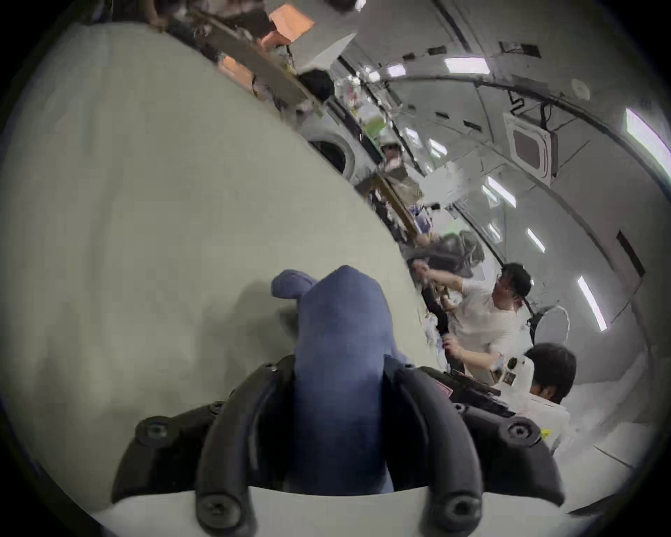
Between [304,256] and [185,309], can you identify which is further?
[304,256]

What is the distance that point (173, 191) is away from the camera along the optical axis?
15.0 cm

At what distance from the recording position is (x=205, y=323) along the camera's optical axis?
128mm

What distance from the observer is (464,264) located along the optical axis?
1305 mm

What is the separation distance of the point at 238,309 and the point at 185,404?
9.4 centimetres

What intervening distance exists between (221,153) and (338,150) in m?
1.120

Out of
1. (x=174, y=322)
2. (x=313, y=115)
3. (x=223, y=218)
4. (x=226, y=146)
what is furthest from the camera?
(x=313, y=115)

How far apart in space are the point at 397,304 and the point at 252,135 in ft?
2.113

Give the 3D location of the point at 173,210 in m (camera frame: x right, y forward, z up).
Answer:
(-0.155, 0.143, 0.055)

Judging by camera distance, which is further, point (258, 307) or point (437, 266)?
point (437, 266)

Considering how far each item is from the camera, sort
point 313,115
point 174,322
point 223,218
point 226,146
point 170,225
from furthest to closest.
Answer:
point 313,115 > point 226,146 > point 223,218 > point 170,225 > point 174,322

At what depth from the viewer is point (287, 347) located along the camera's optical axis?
184 millimetres

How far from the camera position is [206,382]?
10.4 cm

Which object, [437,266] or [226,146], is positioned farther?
[437,266]

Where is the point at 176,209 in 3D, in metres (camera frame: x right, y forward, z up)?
(-0.154, 0.147, 0.058)

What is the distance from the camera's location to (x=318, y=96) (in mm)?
866

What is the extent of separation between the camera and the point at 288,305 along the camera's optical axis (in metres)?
0.218

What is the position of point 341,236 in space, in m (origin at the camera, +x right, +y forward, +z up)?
(0.015, 0.512, 0.084)

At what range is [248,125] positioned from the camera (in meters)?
0.418

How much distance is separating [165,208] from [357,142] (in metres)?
1.304

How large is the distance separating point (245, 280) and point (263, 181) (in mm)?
225

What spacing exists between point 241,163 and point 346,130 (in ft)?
3.515

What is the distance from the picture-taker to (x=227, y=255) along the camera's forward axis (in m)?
0.183
